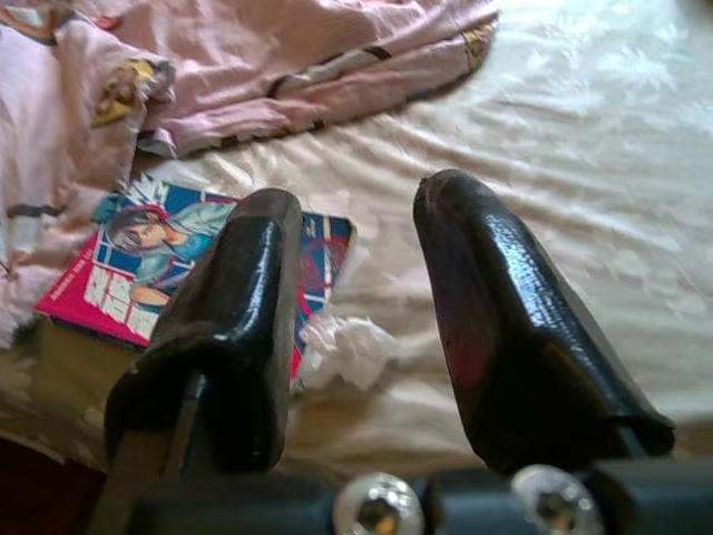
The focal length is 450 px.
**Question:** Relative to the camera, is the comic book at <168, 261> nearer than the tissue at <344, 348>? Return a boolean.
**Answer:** False

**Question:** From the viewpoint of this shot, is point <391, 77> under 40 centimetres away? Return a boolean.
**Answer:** False

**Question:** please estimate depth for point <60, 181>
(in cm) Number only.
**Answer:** 39.5

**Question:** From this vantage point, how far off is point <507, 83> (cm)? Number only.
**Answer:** 51.9

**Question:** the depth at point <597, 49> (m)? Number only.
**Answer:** 0.563

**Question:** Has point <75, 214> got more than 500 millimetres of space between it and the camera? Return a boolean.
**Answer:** False

